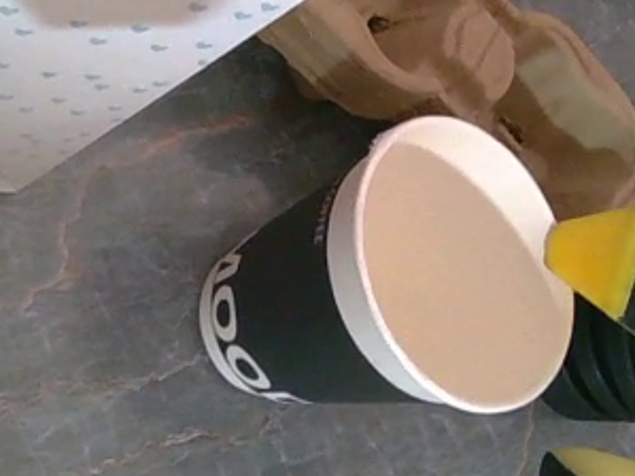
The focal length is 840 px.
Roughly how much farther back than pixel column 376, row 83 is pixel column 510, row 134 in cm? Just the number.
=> 8.9
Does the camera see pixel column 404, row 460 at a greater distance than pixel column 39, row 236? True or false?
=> True.
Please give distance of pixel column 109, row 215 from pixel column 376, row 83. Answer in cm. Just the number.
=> 10.9
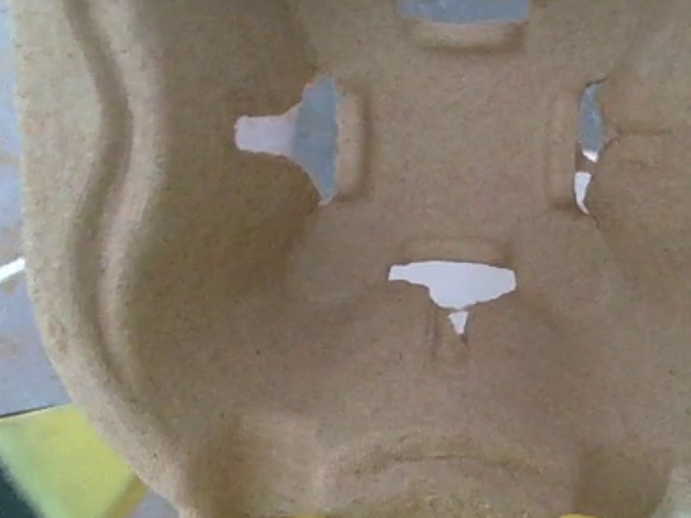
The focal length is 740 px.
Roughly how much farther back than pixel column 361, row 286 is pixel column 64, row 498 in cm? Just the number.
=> 5.8
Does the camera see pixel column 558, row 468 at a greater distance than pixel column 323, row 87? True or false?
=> False.
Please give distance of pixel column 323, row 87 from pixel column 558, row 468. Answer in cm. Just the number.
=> 7.0
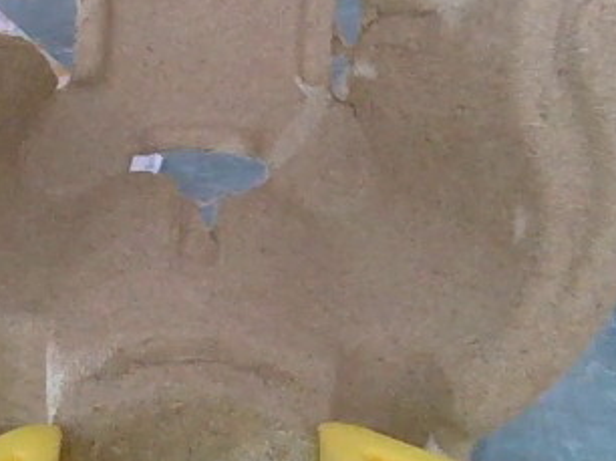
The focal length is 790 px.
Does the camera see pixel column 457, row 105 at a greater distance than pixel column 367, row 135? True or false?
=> False.
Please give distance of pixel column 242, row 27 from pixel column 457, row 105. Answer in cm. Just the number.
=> 3.9
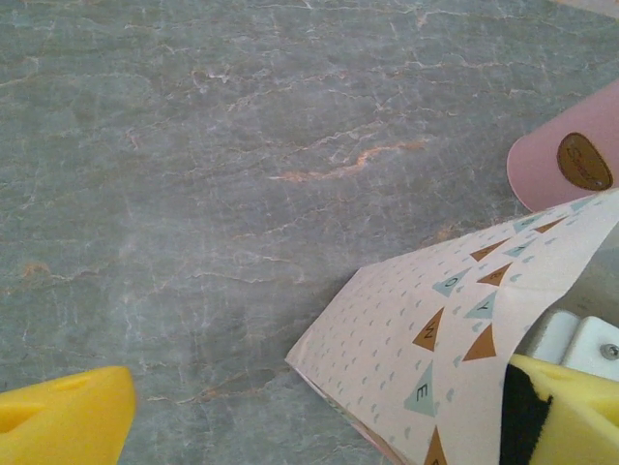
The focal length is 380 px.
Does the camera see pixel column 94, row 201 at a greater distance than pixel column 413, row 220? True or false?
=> False.
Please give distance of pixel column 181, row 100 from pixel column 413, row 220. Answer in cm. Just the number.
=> 26.2
